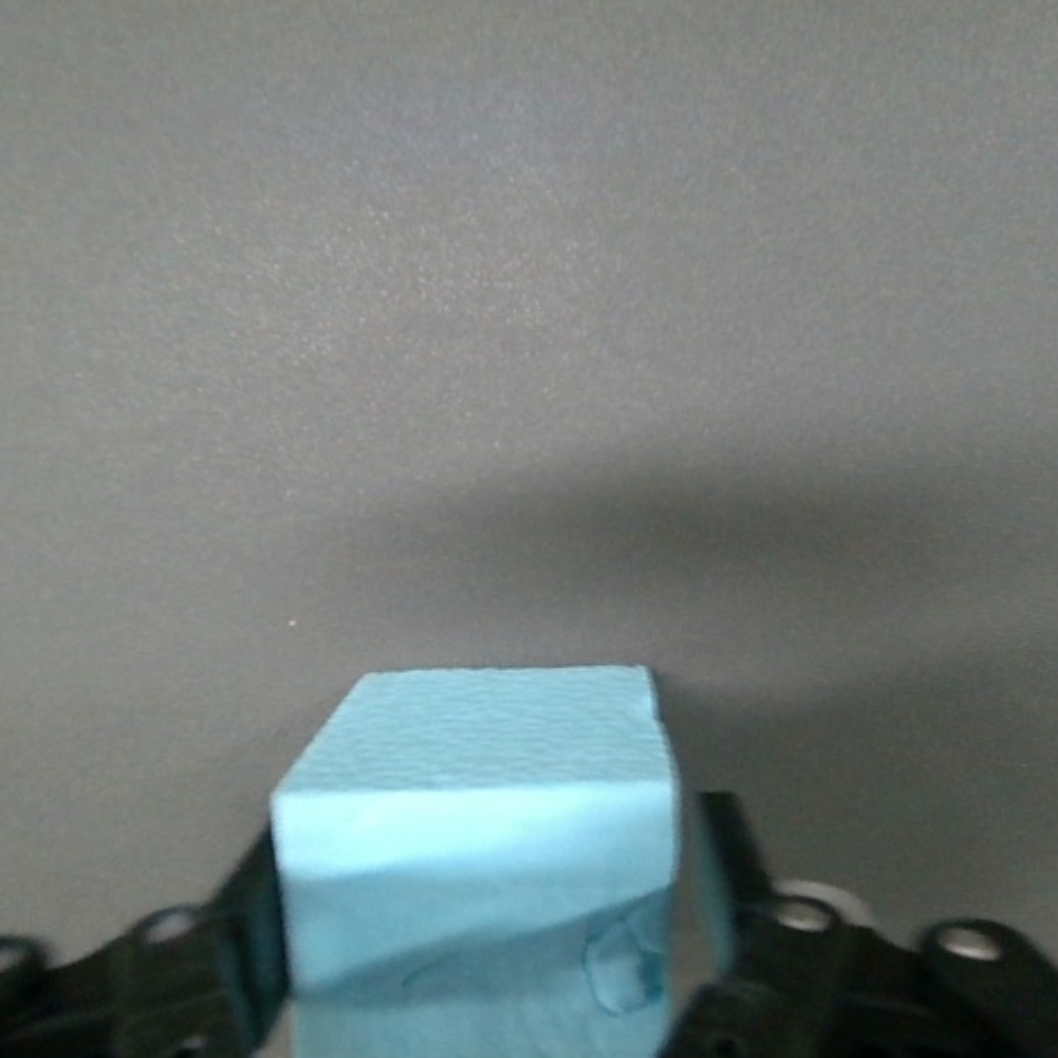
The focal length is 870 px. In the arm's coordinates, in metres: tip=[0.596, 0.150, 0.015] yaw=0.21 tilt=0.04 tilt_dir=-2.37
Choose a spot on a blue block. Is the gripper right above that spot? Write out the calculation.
Blue block: pixel (478, 855)
Spot straight below the gripper: (515, 869)
Error right in the picture ≈ 0.000 m
Error up in the picture ≈ 0.025 m
Picture right, in the arm's axes = (cos(yaw), sin(yaw)) = (cos(0.21), sin(0.21)) = (0.978, 0.208)
Picture up, in the arm's axes = (-sin(yaw), cos(yaw)) = (-0.208, 0.978)
Move = error right * picture right + error up * picture up = 0.000 * (0.978, 0.208) + 0.025 * (-0.208, 0.978) = (-0.005, 0.024) m
Target = tip + move = (0.596, 0.150) + (-0.005, 0.024) = (0.591, 0.174) m
Length of the move = sqrt((-0.005)^2 + 0.024^2) = 0.025 m
Lined up (within 0.02 m)? 0.025 >= 0.02, so no
